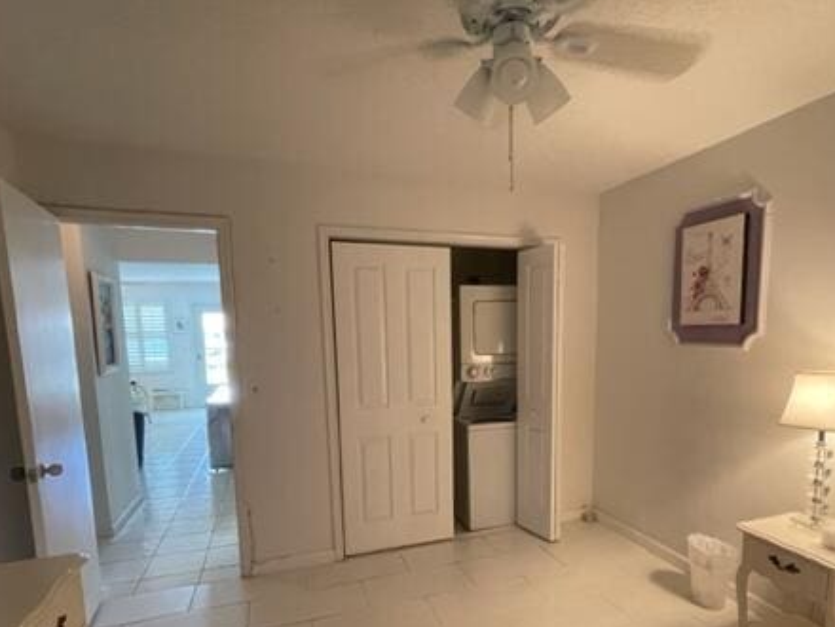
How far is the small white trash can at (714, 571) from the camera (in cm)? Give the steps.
Edge pixels: (711, 536), (711, 609)
True size ~ 36.7 cm
Size in the image = 609 - 536 = 73 px
Focal length ~ 530 px
Distance from the camera = focal length * true size / size in the image = 530 * 36.7 / 73 = 266.5 cm
